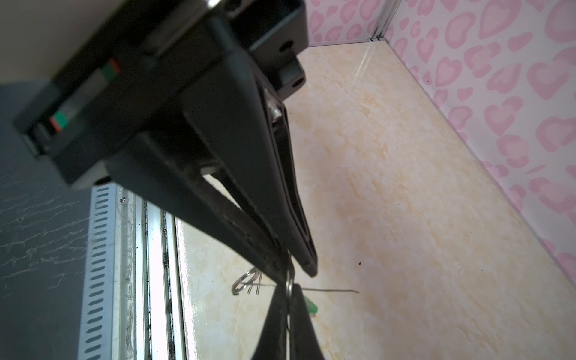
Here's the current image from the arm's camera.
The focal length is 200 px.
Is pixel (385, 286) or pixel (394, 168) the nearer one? pixel (385, 286)
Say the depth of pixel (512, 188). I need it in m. 0.479
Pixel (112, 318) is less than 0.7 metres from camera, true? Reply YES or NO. YES
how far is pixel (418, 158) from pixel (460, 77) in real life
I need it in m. 0.256
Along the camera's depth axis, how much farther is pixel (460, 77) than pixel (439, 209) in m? 0.099
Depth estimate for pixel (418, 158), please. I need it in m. 0.487
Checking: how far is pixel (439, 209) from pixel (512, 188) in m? 0.217
